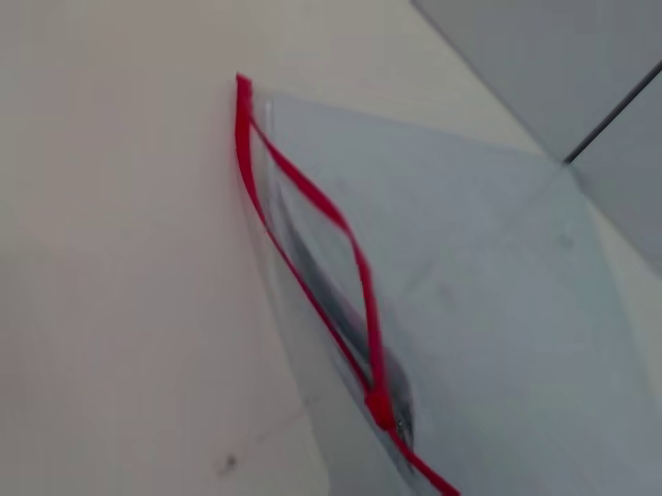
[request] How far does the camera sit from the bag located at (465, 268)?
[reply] 14.4 inches.
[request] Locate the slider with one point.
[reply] (380, 405)
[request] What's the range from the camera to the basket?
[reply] Basket not found.
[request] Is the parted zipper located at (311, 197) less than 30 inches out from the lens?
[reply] Yes.
